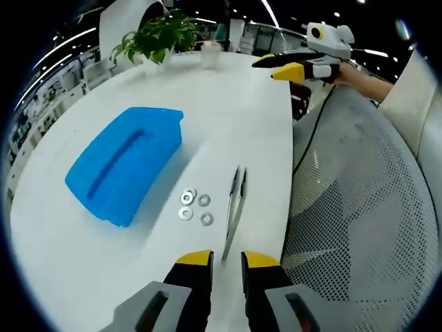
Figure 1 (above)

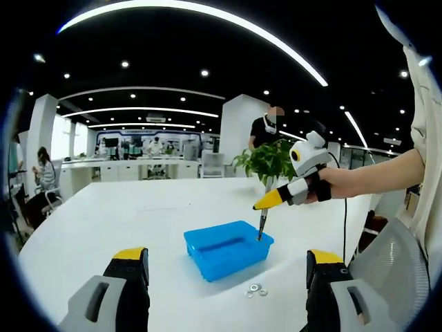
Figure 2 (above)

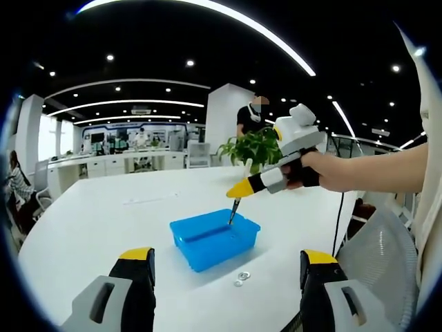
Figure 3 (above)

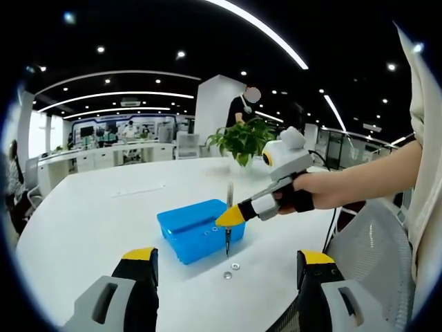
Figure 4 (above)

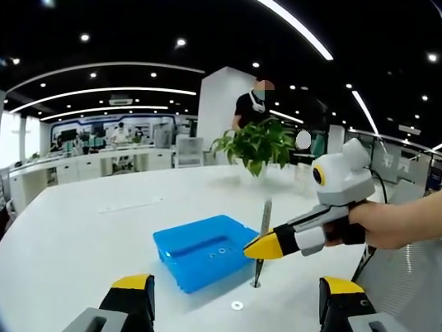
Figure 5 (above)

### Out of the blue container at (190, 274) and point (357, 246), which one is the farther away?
Of the pair the blue container at (190, 274) and point (357, 246), the one farther out is point (357, 246).

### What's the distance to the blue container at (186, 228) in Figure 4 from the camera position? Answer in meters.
The distance between the lens and the blue container at (186, 228) in Figure 4 is 0.322 m.

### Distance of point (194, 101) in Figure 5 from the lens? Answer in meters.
The z-distance from the camera to point (194, 101) in Figure 5 is 5.415 m.

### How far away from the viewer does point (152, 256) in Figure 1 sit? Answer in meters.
The camera is separated from point (152, 256) in Figure 1 by 0.124 m.

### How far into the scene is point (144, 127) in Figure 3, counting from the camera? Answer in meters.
The camera is separated from point (144, 127) in Figure 3 by 4.521 m.

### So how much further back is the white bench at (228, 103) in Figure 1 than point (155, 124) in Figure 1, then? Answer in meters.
The range offset of the white bench at (228, 103) in Figure 1 beyond point (155, 124) in Figure 1 is 0.107 m.

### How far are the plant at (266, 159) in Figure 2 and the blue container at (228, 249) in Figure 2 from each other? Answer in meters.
A string stretched from the plant at (266, 159) in Figure 2 to the blue container at (228, 249) in Figure 2 would measure 0.524 m.

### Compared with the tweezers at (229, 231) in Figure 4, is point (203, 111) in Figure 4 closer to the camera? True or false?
false

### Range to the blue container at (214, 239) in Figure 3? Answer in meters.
Judging by eye, the blue container at (214, 239) in Figure 3 is 0.330 m from the camera.

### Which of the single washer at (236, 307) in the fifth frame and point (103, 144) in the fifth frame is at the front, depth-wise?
Looking at the single washer at (236, 307) in the fifth frame and point (103, 144) in the fifth frame, what sits nearer the lens is the single washer at (236, 307) in the fifth frame.

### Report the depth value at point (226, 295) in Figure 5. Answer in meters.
Point (226, 295) in Figure 5 lies at roughly 0.203 m from the camera.

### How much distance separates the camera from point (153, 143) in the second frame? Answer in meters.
The image puts point (153, 143) in the second frame at a depth of 4.759 m.

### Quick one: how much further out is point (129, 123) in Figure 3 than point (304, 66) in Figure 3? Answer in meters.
Point (129, 123) in Figure 3 is farther from the camera than point (304, 66) in Figure 3 by 2.577 m.

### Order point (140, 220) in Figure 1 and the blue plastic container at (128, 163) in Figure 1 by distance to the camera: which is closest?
Looking at point (140, 220) in Figure 1 and the blue plastic container at (128, 163) in Figure 1, what sits nearer the lens is point (140, 220) in Figure 1.

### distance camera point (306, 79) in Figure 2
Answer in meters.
The depth of point (306, 79) in Figure 2 is 2.142 m.

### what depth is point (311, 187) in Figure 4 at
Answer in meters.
Point (311, 187) in Figure 4 lies at roughly 0.189 m from the camera.

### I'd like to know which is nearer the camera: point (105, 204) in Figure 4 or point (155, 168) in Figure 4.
The nearer to the camera, of point (105, 204) in Figure 4 and point (155, 168) in Figure 4, is point (105, 204) in Figure 4.

